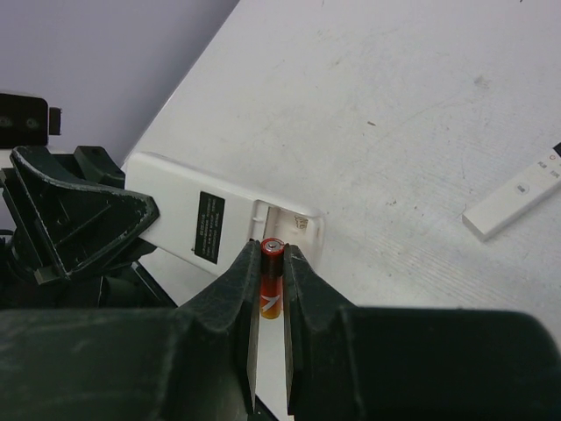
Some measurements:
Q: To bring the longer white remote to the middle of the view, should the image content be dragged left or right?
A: left
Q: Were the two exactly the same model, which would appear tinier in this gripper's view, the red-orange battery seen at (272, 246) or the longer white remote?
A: the longer white remote
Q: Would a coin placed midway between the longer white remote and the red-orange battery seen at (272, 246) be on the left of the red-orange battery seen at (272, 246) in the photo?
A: no
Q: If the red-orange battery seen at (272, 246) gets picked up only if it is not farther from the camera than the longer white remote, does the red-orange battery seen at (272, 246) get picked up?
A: yes
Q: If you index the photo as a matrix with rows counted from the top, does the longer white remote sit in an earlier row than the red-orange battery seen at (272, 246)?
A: yes
